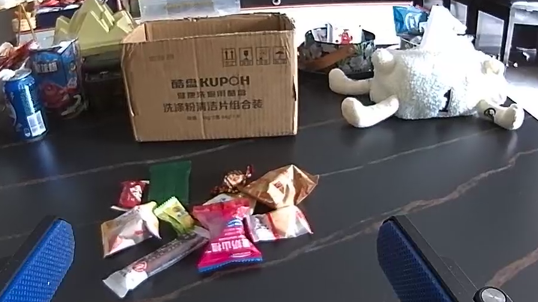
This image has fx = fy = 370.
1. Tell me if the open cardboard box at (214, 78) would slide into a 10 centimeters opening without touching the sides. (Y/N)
N
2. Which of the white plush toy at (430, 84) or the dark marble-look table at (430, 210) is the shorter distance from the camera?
The dark marble-look table
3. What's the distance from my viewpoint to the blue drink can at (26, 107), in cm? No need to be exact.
Approximately 54 centimeters
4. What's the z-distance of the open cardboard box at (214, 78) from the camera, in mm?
Approximately 482 millimeters
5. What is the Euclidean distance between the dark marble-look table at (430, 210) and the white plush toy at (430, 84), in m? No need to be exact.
Approximately 0.23 meters
